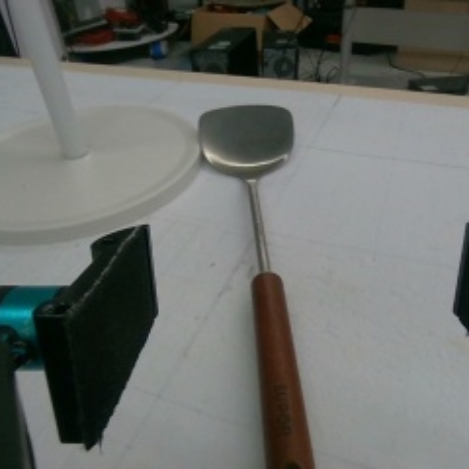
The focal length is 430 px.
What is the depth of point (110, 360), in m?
0.076
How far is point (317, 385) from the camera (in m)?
0.192
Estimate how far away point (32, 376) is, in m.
0.201
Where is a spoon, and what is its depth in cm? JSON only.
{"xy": [245, 131], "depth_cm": 37.1}
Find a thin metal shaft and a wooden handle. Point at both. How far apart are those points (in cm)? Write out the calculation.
Thin metal shaft: pixel (251, 180), depth ≈ 32.8 cm
Wooden handle: pixel (298, 450), depth ≈ 15.4 cm
Offset across the image ≈ 12.2 cm
Depth offset = 32.8 - 15.4 = 17.4 cm
Distance = √(offset across the image² + depth offset²) = √(12.2² + 17.4²) = 21.3 cm
